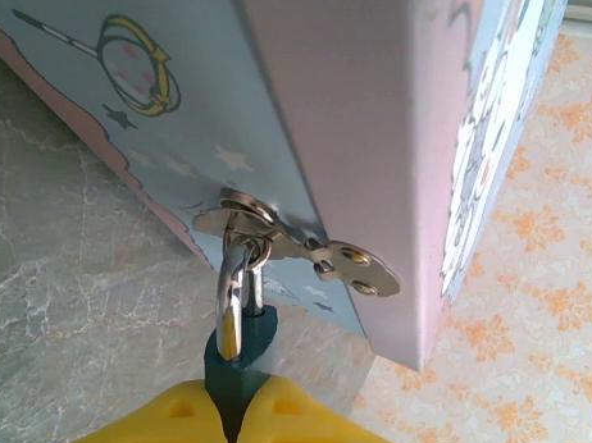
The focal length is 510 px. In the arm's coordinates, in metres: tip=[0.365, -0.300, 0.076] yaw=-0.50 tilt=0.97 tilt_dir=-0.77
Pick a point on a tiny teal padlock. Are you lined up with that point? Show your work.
Tiny teal padlock: at (253, 341)
Going straight down, the gripper lands at: (26, 280)
Gap right in the image ≈ 0.005 m
Gap up in the image ≈ 0.015 m (measured in the arm's xy plane; from this camera angle, the point appears below the landing spot)
Image right, in the arm's axes = (cos(yaw), sin(yaw)) = (cos(-0.50), sin(-0.50)) = (0.878, -0.479)
Image up, in the arm's axes = (-sin(yaw), cos(yaw)) = (0.479, 0.878)
Move = gap right × image right + gap up × image up = 0.005 × (0.878, -0.479) + 0.015 × (0.479, 0.878) = (0.012, 0.011) m
Target = tip + move = (0.365, -0.300) + (0.012, 0.011) = (0.377, -0.289) m
Distance to move = √(0.012² + 0.011²) = 0.016 m
Lined up (within 0.02 m)? 0.016 < 0.02, so yes
